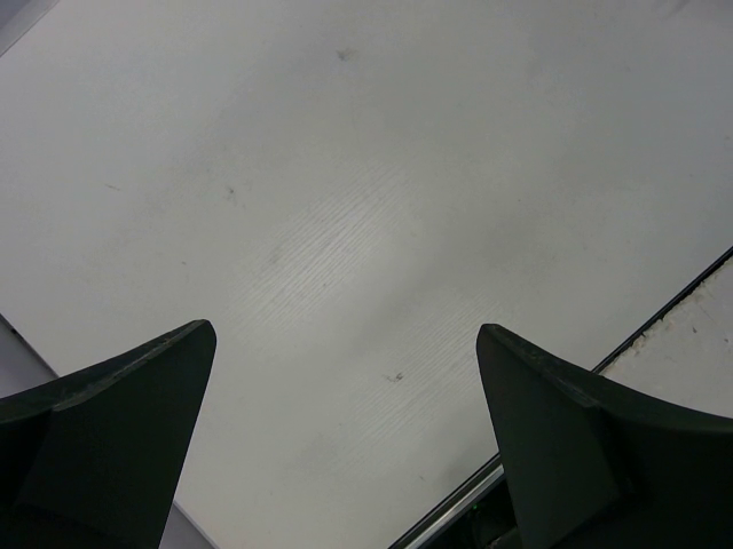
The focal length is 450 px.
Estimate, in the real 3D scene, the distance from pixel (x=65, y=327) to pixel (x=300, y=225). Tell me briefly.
roughly 29.3 cm

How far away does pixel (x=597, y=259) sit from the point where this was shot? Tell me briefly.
About 48.6 cm.

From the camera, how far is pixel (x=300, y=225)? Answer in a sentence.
It's roughly 49.4 cm from the lens.

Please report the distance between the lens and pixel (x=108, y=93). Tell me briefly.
Depth: 49.3 cm.

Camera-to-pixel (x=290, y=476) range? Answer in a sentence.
The depth is 50.4 cm.

